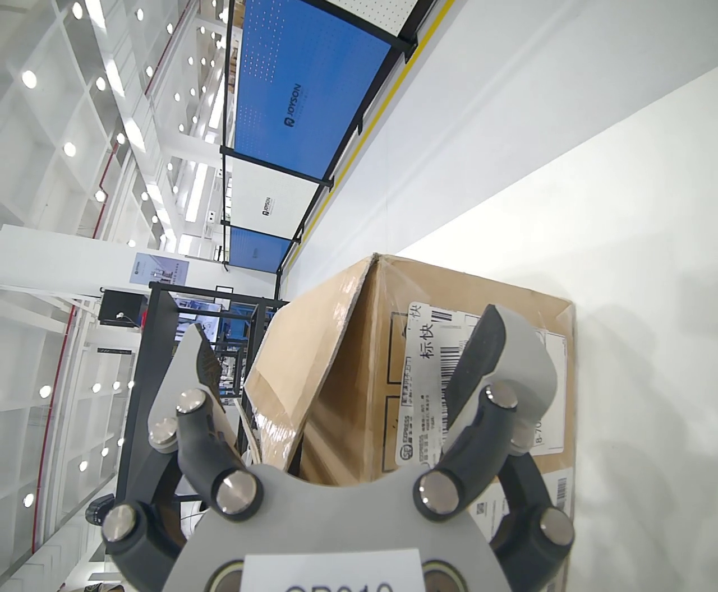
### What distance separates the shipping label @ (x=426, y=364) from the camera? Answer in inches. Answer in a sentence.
The estimated depth of the shipping label @ (x=426, y=364) from the camera is 5.9 inches.

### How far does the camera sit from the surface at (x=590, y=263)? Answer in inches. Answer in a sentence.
The z-distance from the camera to the surface at (x=590, y=263) is 7.1 inches.

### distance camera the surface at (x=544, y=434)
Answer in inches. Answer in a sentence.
In this image, the depth of the surface at (x=544, y=434) is roughly 6.7 inches.

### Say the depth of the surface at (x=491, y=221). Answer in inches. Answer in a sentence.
Relative to the camera, the surface at (x=491, y=221) sits at a depth of 10.3 inches.

